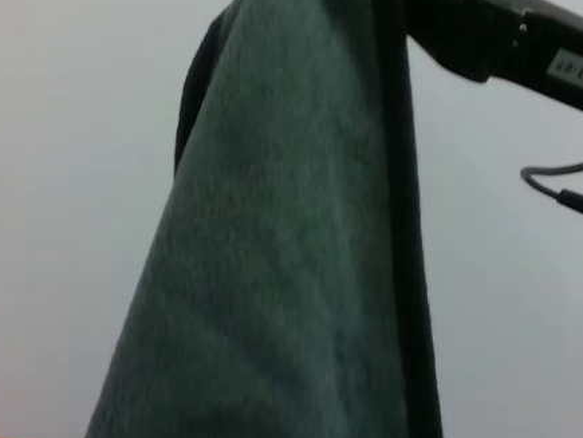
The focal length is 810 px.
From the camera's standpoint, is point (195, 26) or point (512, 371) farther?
point (512, 371)

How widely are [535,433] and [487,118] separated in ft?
1.026

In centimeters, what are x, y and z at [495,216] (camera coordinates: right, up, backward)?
(19.7, 0.2, -79.9)

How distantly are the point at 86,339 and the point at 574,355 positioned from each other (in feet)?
1.861

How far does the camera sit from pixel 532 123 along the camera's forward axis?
85.7cm

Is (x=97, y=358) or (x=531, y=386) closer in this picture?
(x=97, y=358)

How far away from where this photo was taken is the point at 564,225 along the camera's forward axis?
880mm

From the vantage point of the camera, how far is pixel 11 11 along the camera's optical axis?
48.1 cm

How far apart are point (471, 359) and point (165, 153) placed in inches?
14.53

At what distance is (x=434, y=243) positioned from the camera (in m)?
0.736

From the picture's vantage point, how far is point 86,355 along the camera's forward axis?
0.493 meters

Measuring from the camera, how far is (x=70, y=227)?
493mm

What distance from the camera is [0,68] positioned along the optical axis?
47.3 centimetres

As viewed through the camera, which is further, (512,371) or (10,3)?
(512,371)

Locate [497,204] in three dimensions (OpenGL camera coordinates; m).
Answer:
(0.201, 0.014, -0.804)

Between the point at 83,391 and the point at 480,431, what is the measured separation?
0.407 m

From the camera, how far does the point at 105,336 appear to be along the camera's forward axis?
0.503m
